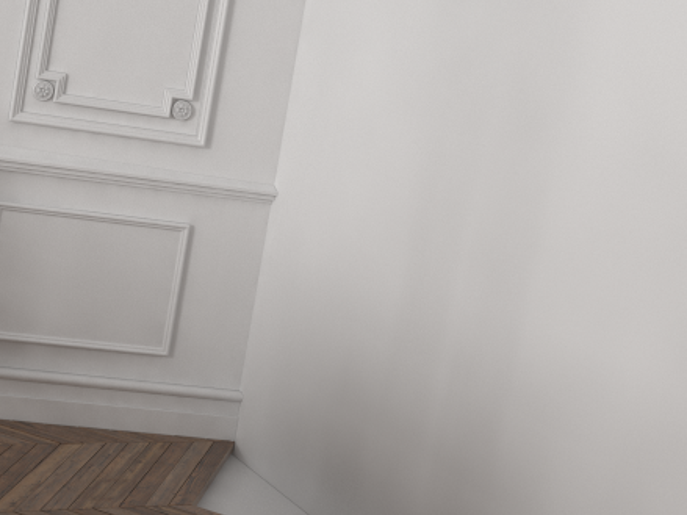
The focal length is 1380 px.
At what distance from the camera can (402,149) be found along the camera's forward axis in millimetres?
3697

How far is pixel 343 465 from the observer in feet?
12.7

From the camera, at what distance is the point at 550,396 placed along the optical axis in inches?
127

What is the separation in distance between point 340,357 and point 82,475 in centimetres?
77

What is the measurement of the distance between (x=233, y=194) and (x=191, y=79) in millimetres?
377

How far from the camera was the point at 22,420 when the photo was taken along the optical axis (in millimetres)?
4121

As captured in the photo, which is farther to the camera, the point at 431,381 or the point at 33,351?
the point at 33,351

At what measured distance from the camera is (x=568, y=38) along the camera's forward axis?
3.20 m

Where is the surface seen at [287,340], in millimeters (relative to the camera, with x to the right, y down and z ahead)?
(-168, 240, 4123)

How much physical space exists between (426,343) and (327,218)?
0.56 meters

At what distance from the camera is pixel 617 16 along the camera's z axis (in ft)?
10.1

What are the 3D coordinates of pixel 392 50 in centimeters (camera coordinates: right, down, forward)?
(13, -56, 375)

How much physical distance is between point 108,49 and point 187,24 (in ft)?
0.80

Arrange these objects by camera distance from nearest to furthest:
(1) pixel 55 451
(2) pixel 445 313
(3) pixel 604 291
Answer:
1. (3) pixel 604 291
2. (2) pixel 445 313
3. (1) pixel 55 451

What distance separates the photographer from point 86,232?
406cm

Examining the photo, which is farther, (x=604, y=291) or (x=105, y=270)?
(x=105, y=270)

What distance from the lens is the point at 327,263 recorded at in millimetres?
3965

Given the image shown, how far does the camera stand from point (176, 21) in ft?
13.2

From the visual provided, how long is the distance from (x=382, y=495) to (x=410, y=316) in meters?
0.47

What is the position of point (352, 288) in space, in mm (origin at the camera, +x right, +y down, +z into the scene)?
(23, 83, 3860)

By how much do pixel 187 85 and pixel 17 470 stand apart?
1.20 m

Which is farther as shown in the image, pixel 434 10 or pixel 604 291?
pixel 434 10

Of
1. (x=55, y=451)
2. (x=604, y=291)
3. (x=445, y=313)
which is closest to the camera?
(x=604, y=291)
